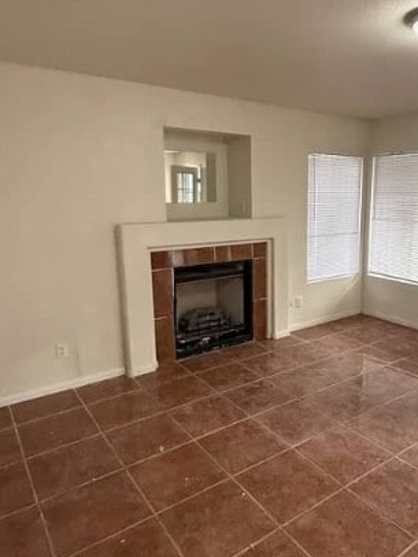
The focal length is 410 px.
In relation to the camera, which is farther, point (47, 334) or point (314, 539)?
point (47, 334)

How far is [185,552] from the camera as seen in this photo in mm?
1869

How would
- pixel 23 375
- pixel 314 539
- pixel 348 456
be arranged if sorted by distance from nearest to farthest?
pixel 314 539 → pixel 348 456 → pixel 23 375

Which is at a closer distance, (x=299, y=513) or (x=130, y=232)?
(x=299, y=513)

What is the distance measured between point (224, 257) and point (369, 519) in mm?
2526

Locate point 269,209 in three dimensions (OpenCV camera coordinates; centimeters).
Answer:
(65, -72, 420)

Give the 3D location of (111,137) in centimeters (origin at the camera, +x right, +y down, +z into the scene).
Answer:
(-73, -111, 337)

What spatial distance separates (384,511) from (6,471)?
2.06 meters

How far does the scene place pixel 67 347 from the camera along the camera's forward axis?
136 inches

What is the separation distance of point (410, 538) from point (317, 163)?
363 centimetres

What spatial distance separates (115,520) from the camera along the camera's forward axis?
2094mm

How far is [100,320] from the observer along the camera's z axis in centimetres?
356

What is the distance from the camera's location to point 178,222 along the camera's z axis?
3.67m

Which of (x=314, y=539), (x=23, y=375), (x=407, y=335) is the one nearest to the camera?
(x=314, y=539)

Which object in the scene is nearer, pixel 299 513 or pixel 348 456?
pixel 299 513

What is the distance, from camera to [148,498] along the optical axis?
7.25ft

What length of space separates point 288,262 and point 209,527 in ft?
9.37

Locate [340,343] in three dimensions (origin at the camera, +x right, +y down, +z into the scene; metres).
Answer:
(1.39, 0.67, 4.15)

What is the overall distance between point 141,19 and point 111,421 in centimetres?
244

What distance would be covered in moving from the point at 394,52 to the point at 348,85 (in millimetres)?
801

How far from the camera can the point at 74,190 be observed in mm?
3303

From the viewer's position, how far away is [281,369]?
361 cm

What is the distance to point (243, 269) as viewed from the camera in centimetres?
422
